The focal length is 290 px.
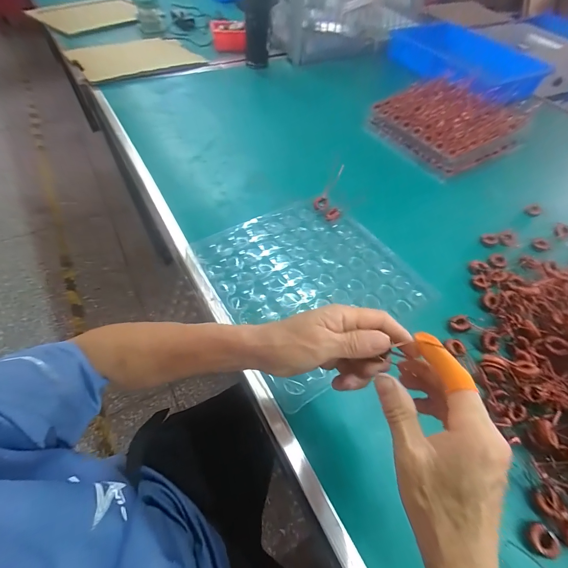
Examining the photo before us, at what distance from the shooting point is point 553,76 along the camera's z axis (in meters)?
1.108

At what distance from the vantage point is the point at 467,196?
61.5 cm

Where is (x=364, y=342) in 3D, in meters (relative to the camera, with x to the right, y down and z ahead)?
(0.067, 0.049, 0.242)

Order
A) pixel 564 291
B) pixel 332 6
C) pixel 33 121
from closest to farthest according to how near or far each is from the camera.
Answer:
pixel 564 291 < pixel 332 6 < pixel 33 121

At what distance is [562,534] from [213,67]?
1.173m

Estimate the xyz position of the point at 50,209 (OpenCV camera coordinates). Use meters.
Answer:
(-1.148, -0.368, 1.432)

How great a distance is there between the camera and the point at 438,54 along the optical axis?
922mm

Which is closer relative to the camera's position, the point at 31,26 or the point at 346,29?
the point at 346,29

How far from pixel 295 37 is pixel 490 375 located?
1.103 m

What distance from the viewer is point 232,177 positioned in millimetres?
590

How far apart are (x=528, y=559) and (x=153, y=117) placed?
920 millimetres

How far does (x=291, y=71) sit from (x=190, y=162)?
562 millimetres

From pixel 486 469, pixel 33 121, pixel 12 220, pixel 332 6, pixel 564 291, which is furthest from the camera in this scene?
pixel 33 121

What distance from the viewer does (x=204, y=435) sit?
0.484 metres

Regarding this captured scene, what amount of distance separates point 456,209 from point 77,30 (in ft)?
4.210

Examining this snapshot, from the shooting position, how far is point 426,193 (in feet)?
2.053

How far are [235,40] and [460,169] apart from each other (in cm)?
84.8

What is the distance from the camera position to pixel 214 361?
29.5 centimetres

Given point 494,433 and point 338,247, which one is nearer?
point 494,433

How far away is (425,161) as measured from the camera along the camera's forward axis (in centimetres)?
66.0

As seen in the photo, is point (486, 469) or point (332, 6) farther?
point (332, 6)

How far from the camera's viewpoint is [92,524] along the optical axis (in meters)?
0.222

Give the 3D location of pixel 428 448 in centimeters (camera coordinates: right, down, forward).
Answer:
(9.7, 11.0, 19.5)
